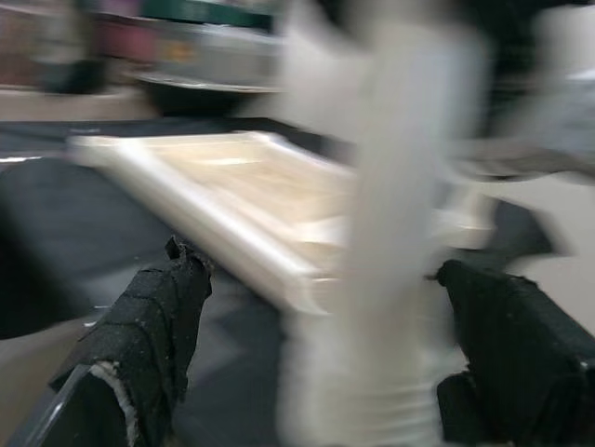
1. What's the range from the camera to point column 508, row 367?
~2.9 inches.
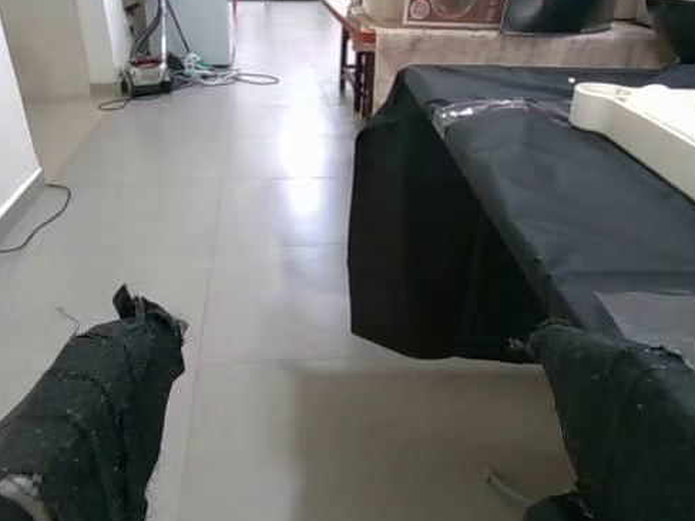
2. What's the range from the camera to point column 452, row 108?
~23.8 inches.
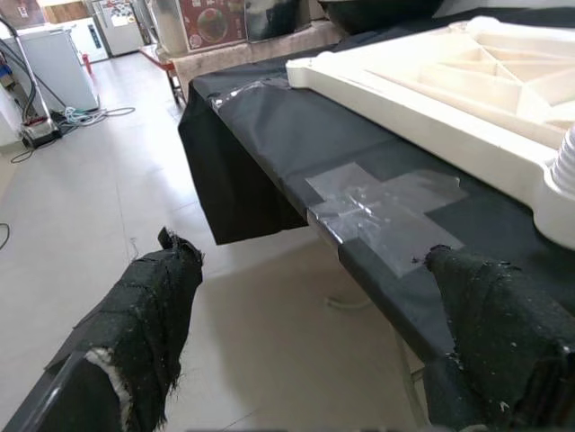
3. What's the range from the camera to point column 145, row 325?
~2.8 inches.
